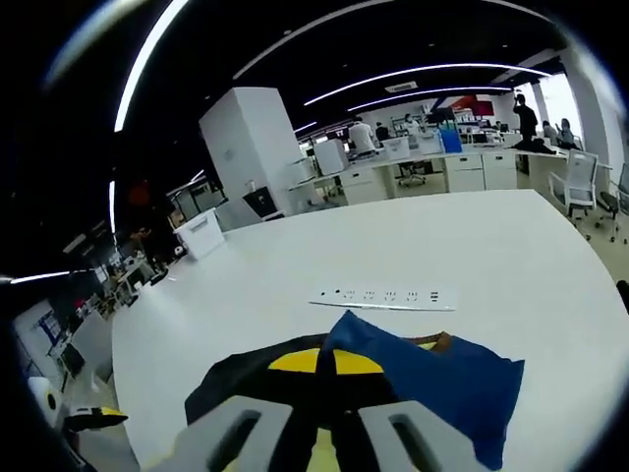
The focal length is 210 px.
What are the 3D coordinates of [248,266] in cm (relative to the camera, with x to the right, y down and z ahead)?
(-27.4, 5.2, 72.8)

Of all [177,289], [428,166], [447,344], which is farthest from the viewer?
[428,166]

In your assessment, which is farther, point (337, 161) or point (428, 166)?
point (428, 166)

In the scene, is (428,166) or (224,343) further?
(428,166)

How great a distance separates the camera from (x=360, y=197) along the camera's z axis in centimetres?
219.1

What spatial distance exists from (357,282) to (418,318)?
0.167 meters

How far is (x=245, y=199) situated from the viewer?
2378mm

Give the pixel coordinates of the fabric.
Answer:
[432, 379]

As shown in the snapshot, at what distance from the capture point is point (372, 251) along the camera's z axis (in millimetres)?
530

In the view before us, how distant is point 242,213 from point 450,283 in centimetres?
291.5

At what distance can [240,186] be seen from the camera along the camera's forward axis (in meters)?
2.693

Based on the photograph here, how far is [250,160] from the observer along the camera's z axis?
95.37 inches

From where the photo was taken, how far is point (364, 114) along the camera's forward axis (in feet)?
17.065

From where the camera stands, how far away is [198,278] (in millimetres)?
810

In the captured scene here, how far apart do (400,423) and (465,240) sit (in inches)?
19.67

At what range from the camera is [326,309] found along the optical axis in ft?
1.316

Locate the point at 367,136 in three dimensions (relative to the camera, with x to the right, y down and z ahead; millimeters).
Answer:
(884, -2323, 3588)

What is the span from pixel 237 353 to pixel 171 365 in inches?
8.63

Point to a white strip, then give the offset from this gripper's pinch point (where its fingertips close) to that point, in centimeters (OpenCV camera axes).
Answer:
(384,297), offset (10.6, 2.9, 24.4)
